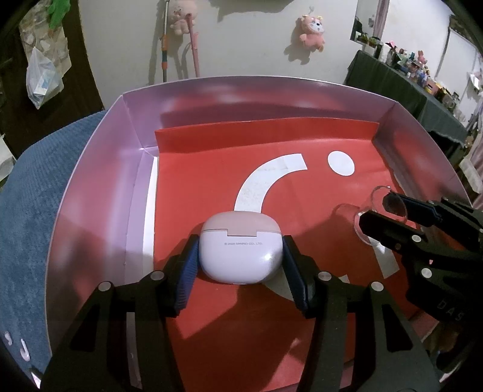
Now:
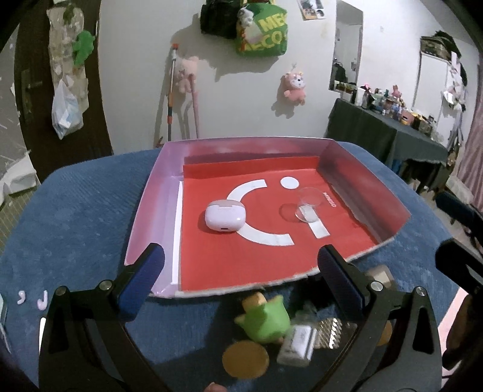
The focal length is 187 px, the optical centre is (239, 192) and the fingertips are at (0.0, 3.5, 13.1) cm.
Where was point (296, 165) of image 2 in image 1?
[345, 133]
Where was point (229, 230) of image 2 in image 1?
[248, 283]
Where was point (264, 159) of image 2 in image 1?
[296, 119]
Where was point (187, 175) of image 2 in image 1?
[164, 147]
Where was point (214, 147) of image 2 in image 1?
[213, 95]
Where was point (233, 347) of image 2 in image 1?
out of view
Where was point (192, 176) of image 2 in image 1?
[174, 149]
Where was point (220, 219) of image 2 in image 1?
[232, 267]
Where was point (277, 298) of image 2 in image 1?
out of view
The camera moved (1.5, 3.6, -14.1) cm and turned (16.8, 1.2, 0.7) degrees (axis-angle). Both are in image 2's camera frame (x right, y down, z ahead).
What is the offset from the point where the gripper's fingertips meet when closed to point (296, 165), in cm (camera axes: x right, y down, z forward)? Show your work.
In image 1: (345, 133)
Lens distortion: too large to triangulate
Estimated depth ≈ 34.4 cm
Right of the camera ≈ 11.0 cm
Down from the camera ≈ -5.1 cm
From the fingertips = (right, down, depth) - fingertips = (11.0, -5.1, 34.4) - (0.0, 3.5, 13.1) = (11.0, -8.6, 21.3) cm
Would the fingertips close on that exact spot? no
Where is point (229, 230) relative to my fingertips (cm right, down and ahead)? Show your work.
In image 1: (248, 283)
Lens distortion: small
With the camera's turn undone = (248, 283) rotated by (-16.8, -1.2, -0.7) degrees = (247, 365)
Parallax in y = 365 - 230 = 135 px
Pixels from centre = 365 - 192 = 173 px
Depth = (focal length × move down - pixels from centre × move ahead) / parallax = (187 × 3.6 - 173 × (-14.1)) / 135 = (673.2 - (-2439.3)) / 135 = 3112.5 / 135 = 23.1 cm
Right of the camera = (x - centre x) × depth / focal length = (229 - 239) × 23.1 / 187 = -1.2 cm
Down from the camera = (y - centre y) × depth / focal length = (230 - 192) × 23.1 / 187 = 4.7 cm
From the fingertips = (right, down, depth) - fingertips = (-1.2, 4.7, 23.1) - (0.0, 3.5, 13.1) = (-1.2, 1.2, 10.0) cm
Would the fingertips close on that exact spot? no
